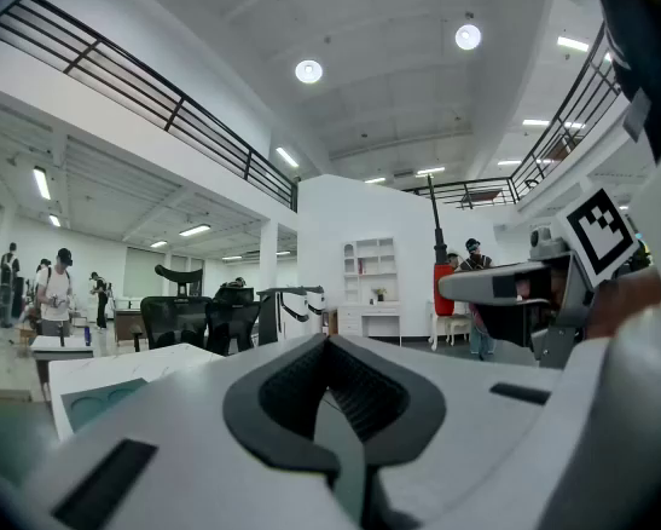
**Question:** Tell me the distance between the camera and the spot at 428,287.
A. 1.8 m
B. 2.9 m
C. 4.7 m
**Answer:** B

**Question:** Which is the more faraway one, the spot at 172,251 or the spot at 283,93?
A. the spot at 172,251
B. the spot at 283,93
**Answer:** A

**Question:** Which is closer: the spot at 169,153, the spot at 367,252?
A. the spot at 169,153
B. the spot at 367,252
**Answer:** A

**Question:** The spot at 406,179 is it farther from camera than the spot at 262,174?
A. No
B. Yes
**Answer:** B

